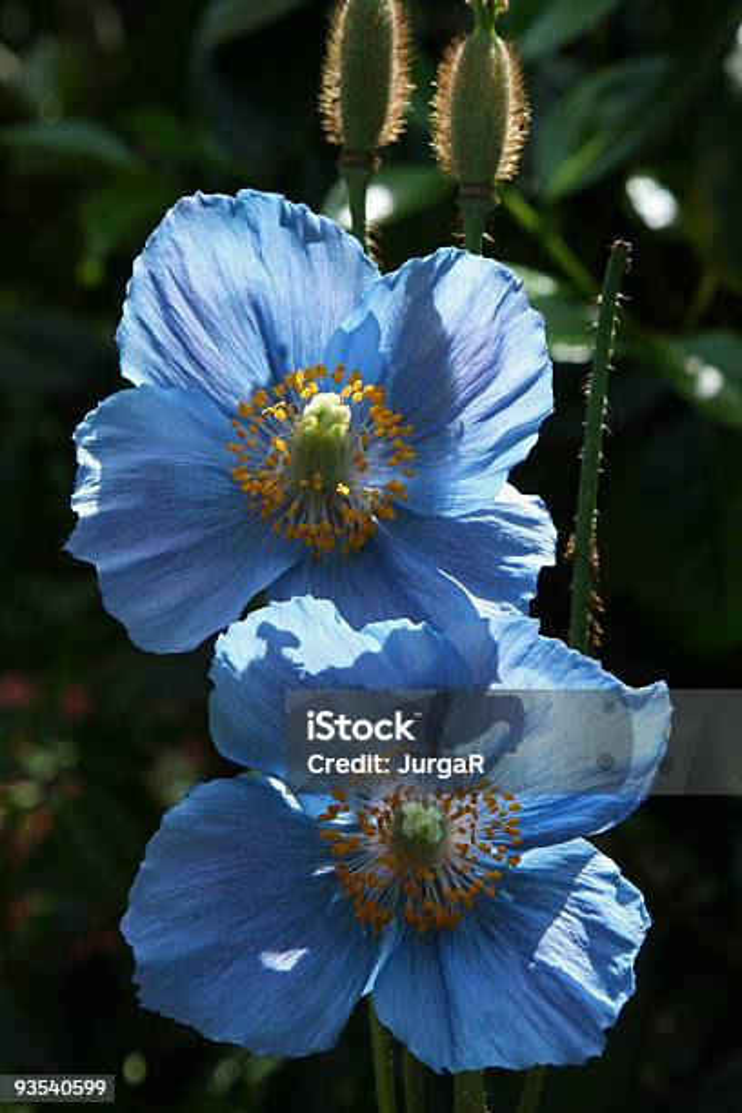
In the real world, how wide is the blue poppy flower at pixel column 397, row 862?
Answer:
81 millimetres
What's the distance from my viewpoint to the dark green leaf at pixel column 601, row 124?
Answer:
745 millimetres
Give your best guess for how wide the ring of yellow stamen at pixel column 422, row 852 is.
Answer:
31 millimetres
